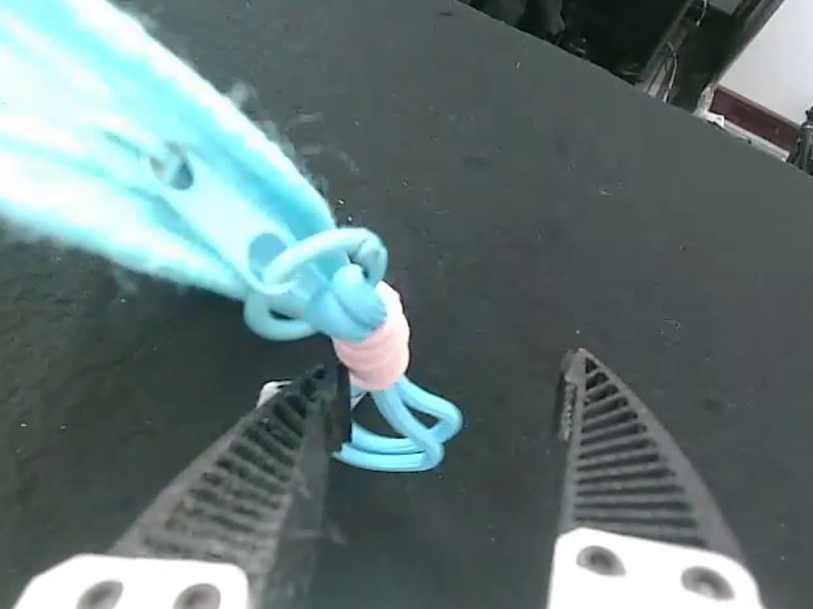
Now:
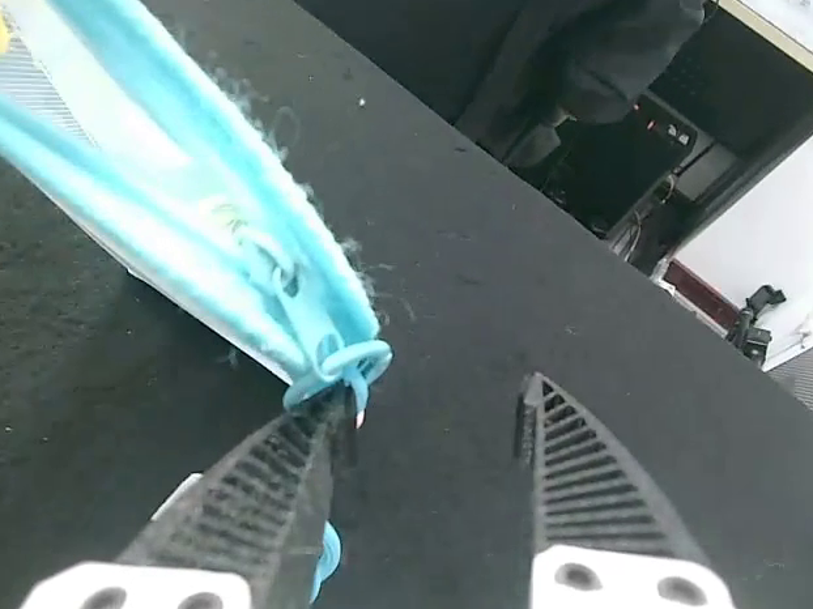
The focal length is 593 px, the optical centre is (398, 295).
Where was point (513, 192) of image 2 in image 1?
[513, 50]
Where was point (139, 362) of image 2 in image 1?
[140, 329]
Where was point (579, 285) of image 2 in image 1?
[607, 138]
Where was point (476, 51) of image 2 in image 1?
out of view
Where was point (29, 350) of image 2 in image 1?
[25, 341]
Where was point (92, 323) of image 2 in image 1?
[82, 299]
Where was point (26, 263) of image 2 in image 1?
[1, 252]
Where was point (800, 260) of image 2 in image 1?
out of view
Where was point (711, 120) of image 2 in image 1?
out of view
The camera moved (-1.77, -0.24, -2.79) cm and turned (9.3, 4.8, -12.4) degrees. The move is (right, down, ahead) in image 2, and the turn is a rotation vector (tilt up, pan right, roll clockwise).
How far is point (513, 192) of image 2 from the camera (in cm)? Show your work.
Match in image 1: (513, 50)
Lens distortion: small
Without the rotation = (513, 50) rotated by (-9.3, -4.8, 12.4) degrees = (495, 181)
Shift in x = 495 - 513 = -18 px
Pixels from centre = 495 - 398 = 97 px
Depth = (focal length · move right - pixels from centre · move ahead) / shift = (593 · (-1.77) - 97 · (-2.79)) / (-18) = (-1049.61 - (-270.63)) / (-18) = -778.98 / (-18) = 43.3 cm
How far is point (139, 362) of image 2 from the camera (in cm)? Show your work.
Match in image 1: (140, 329)
Lens distortion: small
Without the rotation = (140, 329) rotated by (-9.3, -4.8, 12.4) degrees = (62, 364)
Shift in x = 62 - 139 = -77 px
Pixels from centre = 62 - 398 = -336 px
Depth = (focal length · move right - pixels from centre · move ahead) / shift = (593 · (-1.77) - (-336) · (-2.79)) / (-77) = (-1049.61 - 937.44) / (-77) = -1987.05 / (-77) = 25.8 cm
